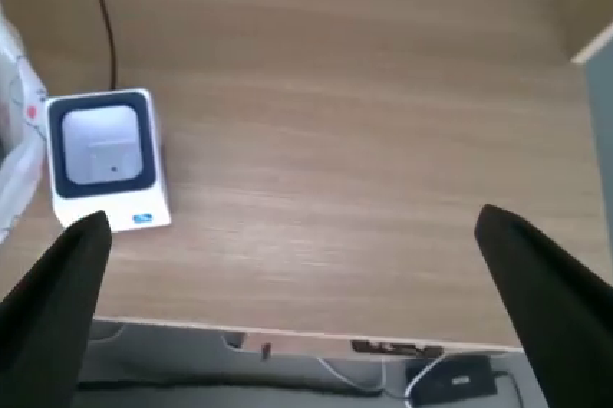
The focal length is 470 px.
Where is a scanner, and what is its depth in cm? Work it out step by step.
Pixel: (102, 154)
Edge pixels: (49, 168), (159, 156)
Span in the image = sqrt((159 - 49)^2 + (168 - 156)^2) = 111 px
Physical span: about 9.3 cm
Depth = focal length * physical span / span in the image = 470 * 9.3 / 111 = 39.4 cm
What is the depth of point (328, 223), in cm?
47.1
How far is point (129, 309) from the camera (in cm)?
43.2
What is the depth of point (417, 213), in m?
0.48
